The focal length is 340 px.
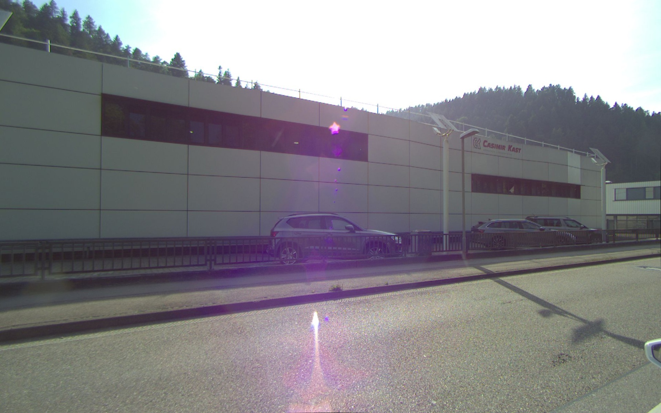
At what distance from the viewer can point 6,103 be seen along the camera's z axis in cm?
1127

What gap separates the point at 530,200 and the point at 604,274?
68.2 feet

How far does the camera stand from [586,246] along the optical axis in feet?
46.4

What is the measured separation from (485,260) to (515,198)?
19144 mm

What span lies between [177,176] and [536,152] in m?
26.5

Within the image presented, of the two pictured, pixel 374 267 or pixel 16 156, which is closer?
pixel 374 267

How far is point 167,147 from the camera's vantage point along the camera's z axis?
1373cm

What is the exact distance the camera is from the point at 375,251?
994cm

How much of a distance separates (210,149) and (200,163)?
0.73m

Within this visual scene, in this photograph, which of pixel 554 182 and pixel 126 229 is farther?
pixel 554 182

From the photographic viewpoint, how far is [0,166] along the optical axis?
1118 cm

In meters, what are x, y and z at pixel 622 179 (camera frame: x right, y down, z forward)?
(38.46, -3.72, 45.01)

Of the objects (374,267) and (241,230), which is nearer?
(374,267)

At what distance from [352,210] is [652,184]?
46210mm

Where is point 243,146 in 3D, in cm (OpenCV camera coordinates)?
(-396, -268, 1503)

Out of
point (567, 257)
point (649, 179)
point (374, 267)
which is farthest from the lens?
point (649, 179)

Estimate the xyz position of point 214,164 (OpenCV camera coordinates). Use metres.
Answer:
(-5.06, -1.84, 14.55)

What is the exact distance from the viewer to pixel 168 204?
13.7m

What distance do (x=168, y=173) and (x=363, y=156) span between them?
9.60 metres

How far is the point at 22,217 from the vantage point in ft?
37.7

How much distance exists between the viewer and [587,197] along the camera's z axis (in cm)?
3187

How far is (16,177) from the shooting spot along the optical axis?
11395 millimetres

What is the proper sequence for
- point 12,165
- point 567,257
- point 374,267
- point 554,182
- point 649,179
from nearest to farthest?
point 374,267
point 567,257
point 12,165
point 554,182
point 649,179
